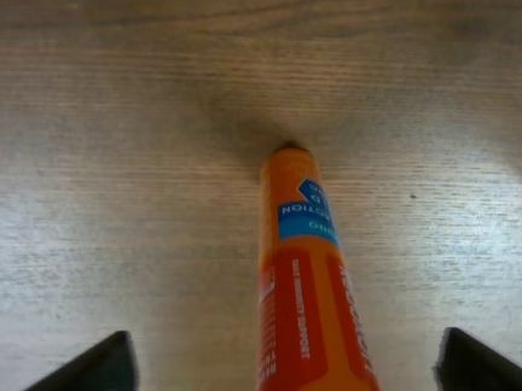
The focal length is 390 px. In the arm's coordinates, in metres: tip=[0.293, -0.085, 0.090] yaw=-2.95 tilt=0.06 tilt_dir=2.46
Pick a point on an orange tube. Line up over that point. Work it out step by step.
Orange tube: at (302, 290)
Spot straight below the gripper: (281, 176)
Gap right in the picture ~ 0.004 m
Gap up in the picture ~ 0.010 m, after correcting for the viewing angle (in raw pixels, the point is below the landing spot)
Picture right, in the arm's axes = (cos(yaw), sin(yaw)) = (cos(-2.95), sin(-2.95)) = (-0.982, -0.190)
Picture up, in the arm's axes = (-sin(yaw), cos(yaw)) = (0.190, -0.982)
Move = gap right * picture right + gap up * picture up = 0.004 * (-0.982, -0.190) + 0.010 * (0.190, -0.982) = (-0.002, -0.011) m
New position = tip + move = (0.293, -0.085) + (-0.002, -0.011) = (0.291, -0.096) m
Length of the move = sqrt((-0.002)**2 + (-0.011)**2) = 0.011 m
Lined up already (within 0.02 m)? 0.011 < 0.02, so yes
